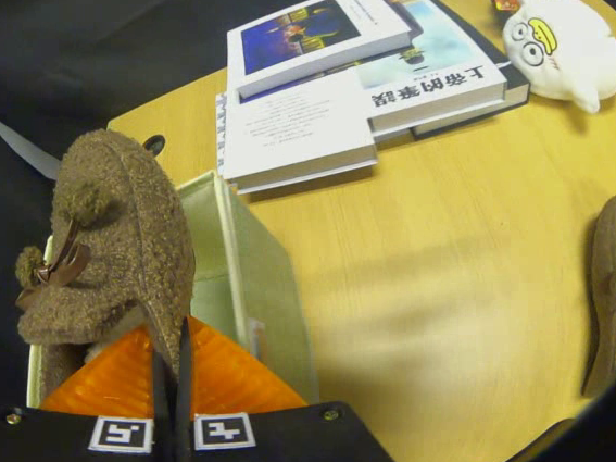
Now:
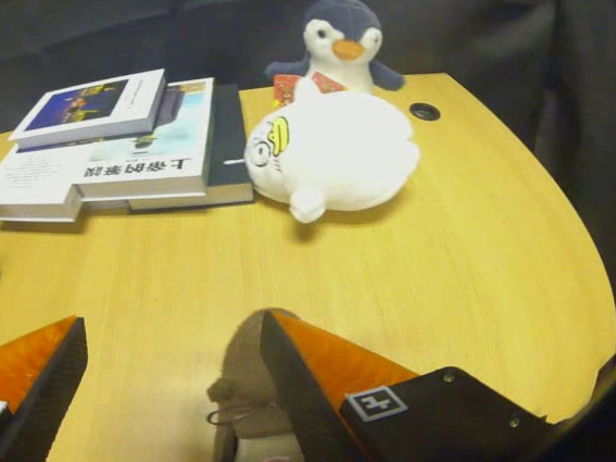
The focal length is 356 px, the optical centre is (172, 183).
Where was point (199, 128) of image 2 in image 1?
[458, 35]
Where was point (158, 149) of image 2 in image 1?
[437, 62]
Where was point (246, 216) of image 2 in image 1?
[528, 118]
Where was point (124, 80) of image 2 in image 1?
[328, 0]
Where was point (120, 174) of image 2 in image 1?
[420, 95]
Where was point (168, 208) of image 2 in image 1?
[457, 124]
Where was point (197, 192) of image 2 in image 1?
[497, 100]
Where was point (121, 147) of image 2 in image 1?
[392, 66]
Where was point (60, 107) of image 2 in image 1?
[270, 40]
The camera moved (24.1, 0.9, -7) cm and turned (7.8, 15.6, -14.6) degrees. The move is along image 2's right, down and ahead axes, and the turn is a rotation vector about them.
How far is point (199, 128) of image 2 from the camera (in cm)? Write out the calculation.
In image 1: (458, 35)
Lens distortion: too large to triangulate
Depth by eye ≈ 46.0 cm
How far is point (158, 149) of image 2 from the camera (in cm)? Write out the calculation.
In image 1: (437, 62)
Lens distortion: too large to triangulate
Depth by eye ≈ 44.4 cm
